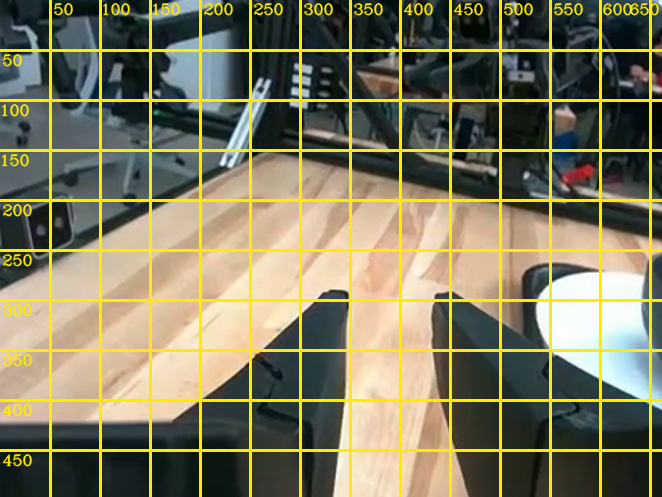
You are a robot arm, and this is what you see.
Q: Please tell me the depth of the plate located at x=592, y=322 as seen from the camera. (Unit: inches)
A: 16.2 in.
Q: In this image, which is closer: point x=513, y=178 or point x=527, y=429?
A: Point x=527, y=429.
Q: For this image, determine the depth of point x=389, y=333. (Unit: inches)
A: 15.9 in.
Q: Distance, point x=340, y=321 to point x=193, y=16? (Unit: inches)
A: 35.4 in.
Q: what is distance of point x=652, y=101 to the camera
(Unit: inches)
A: 142.6 in.
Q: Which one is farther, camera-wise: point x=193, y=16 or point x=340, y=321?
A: Point x=193, y=16.
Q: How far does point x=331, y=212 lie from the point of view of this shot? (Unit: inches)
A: 23.9 in.
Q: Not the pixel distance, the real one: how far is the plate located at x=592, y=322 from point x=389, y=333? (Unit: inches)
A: 6.6 in.
